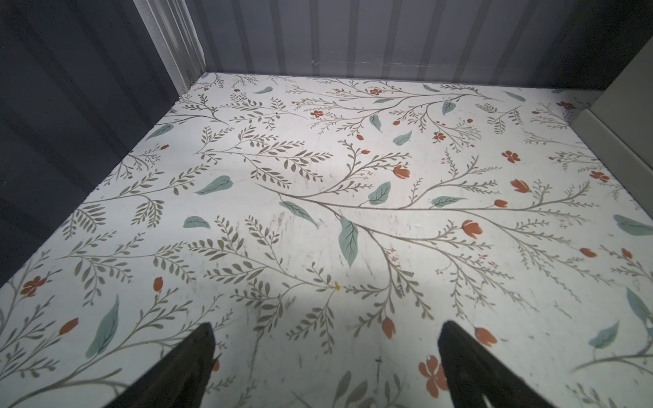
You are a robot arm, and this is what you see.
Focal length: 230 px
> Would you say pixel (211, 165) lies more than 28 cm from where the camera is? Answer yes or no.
no
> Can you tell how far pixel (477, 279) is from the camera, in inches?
I'd say 6.2 in.
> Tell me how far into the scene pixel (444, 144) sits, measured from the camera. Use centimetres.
About 24.4 cm.
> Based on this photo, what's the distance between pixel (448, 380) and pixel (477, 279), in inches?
approx 3.6 in
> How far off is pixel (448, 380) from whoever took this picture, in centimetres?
About 8.8 cm.
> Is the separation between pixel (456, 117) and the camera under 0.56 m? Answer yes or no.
yes
